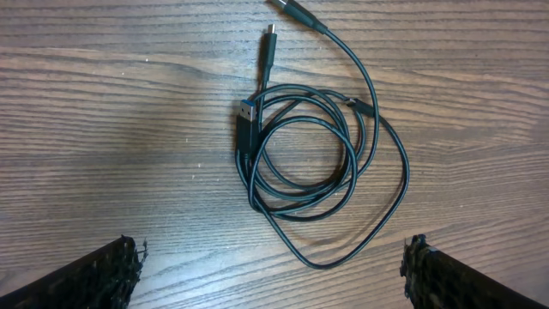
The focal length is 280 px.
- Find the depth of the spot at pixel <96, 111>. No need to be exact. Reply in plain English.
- Measured from the camera, the spot at pixel <96, 111> is 0.20 m away.
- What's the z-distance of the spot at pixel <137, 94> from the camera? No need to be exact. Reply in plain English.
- The distance between the lens and the spot at pixel <137, 94> is 0.21 m.
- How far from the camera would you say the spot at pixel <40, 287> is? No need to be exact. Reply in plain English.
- The spot at pixel <40, 287> appears at a camera distance of 0.06 m.
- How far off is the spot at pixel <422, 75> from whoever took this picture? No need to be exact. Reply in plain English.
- The distance from the camera to the spot at pixel <422, 75> comes out to 0.26 m.
